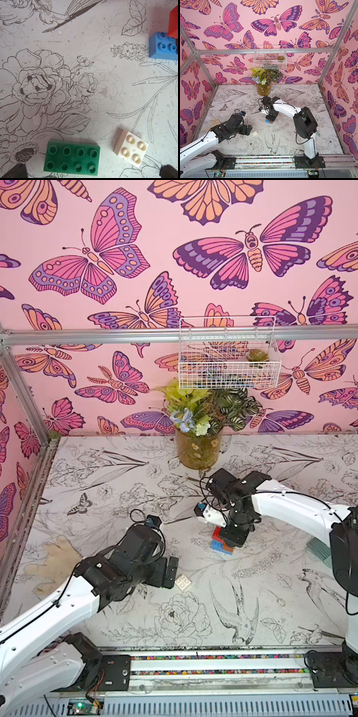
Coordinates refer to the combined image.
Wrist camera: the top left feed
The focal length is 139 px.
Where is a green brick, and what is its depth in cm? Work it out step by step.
Location: (72, 159)
Opposite edges: (45, 155), (98, 160)
Apparent size = sqrt((98 - 45)^2 + (160 - 155)^2) = 53 px
Actual size: about 6.3 cm
Depth = focal length * actual size / apparent size = 139 * 6.3 / 53 = 16.5 cm
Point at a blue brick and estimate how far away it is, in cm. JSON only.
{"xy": [163, 46], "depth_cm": 20.2}
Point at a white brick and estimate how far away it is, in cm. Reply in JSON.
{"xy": [131, 150], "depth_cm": 17.7}
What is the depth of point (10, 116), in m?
0.18
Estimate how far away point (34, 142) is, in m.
0.18
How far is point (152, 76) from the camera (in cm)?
21.6
